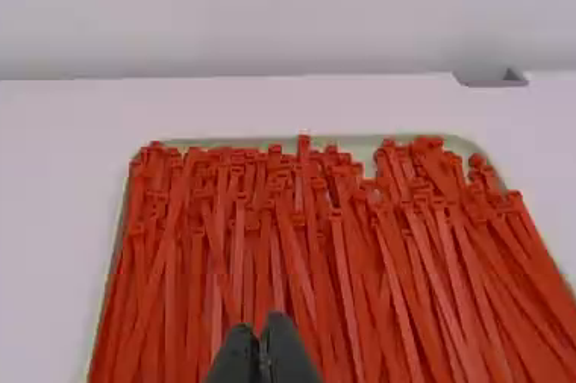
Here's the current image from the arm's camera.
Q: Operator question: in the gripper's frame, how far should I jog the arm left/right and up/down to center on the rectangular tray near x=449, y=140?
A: Right 14.9 centimeters and down 13.3 centimeters
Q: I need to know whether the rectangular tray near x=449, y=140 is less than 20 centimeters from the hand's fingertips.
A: No
